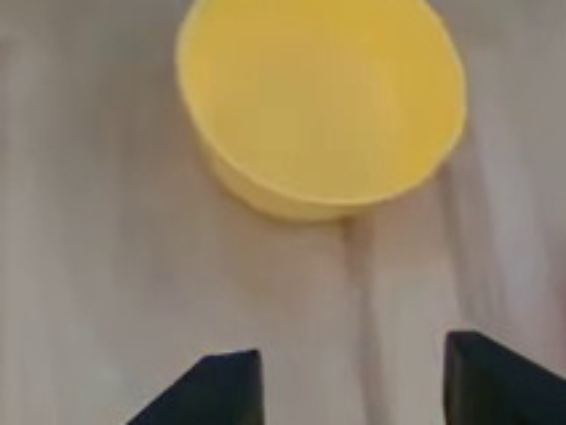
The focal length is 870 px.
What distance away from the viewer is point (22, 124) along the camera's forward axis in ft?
1.19

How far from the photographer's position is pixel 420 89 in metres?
0.38

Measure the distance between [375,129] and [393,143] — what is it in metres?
0.01

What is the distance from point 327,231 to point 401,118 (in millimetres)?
61

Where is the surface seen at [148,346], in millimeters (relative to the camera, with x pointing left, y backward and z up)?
(53, -335, -52)

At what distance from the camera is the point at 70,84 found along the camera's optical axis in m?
0.38

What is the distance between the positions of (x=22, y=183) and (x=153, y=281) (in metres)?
0.07

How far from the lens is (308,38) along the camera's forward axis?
39.5cm

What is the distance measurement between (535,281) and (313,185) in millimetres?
107

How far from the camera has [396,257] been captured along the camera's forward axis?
0.37 m

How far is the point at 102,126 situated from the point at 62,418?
0.12 metres

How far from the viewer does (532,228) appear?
1.292ft

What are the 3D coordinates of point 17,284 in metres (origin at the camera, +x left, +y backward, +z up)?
(0.104, -0.334, -0.028)

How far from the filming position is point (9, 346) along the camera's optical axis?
324 mm

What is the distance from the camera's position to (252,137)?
14.80 inches

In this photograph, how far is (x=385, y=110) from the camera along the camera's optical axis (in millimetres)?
391

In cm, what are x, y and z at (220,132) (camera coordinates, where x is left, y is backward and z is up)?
(2.7, -37.2, 3.4)

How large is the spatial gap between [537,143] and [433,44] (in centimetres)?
8.1

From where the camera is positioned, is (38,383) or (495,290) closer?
(38,383)
